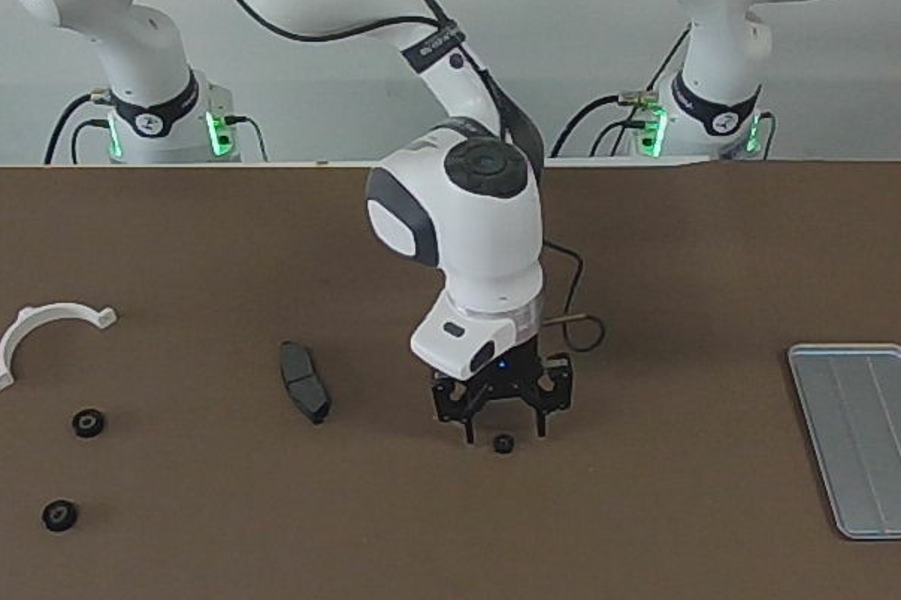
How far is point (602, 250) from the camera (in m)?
1.167
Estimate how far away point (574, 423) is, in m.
1.014
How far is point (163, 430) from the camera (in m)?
0.995
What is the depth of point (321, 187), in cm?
121.9
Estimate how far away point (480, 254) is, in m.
0.757
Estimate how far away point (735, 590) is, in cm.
90.4
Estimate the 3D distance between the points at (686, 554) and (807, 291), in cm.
39.4
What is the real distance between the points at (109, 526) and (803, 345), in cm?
79.3
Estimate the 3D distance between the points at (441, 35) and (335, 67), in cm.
109.5
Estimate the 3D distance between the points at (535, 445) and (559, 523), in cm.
9.2
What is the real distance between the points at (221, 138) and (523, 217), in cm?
79.7
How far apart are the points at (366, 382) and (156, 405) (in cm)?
23.4
